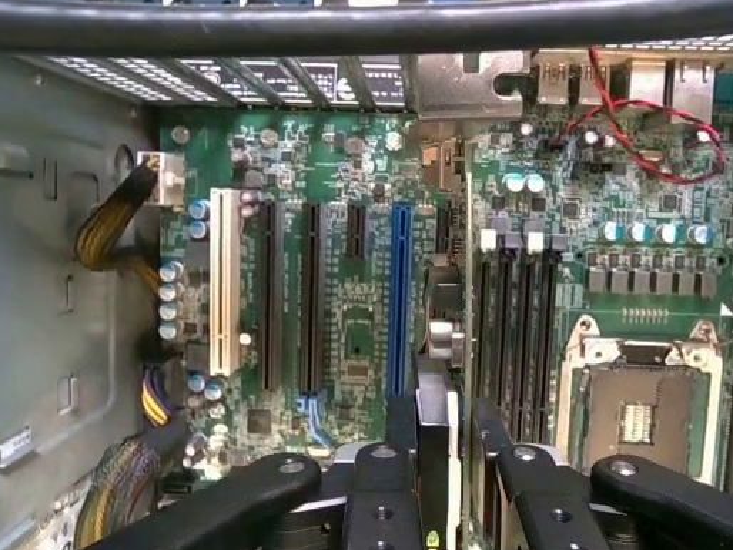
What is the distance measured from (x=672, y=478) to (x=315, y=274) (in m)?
0.18

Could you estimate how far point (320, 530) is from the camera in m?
0.10

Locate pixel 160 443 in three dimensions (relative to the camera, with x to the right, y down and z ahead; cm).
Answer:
(-7.7, 6.4, 21.6)

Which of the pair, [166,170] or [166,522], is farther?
[166,170]

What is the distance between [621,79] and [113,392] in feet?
0.86

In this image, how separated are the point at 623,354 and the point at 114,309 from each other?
233mm

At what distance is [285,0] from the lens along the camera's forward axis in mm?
142

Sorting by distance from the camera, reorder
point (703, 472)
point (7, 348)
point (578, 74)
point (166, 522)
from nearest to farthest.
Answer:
point (166, 522) < point (7, 348) < point (578, 74) < point (703, 472)

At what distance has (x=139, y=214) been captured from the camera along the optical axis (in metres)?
0.26

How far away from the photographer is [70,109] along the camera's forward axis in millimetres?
214

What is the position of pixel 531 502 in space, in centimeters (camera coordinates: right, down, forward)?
(2.7, 3.7, 9.0)

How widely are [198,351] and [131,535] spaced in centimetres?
19.3

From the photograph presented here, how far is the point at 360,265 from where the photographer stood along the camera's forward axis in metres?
0.27

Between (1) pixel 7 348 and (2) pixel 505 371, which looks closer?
(1) pixel 7 348

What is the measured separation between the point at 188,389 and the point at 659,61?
0.835 ft

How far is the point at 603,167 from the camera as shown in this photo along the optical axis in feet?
0.79

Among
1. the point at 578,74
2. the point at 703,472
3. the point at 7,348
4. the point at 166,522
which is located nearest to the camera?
the point at 166,522

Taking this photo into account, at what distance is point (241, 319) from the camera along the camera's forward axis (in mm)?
272

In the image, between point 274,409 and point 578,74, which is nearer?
point 578,74

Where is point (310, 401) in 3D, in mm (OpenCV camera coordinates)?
(-26, 58, 260)

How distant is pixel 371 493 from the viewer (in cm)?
9.6

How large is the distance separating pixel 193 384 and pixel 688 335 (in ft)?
0.77

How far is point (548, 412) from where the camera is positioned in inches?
10.33
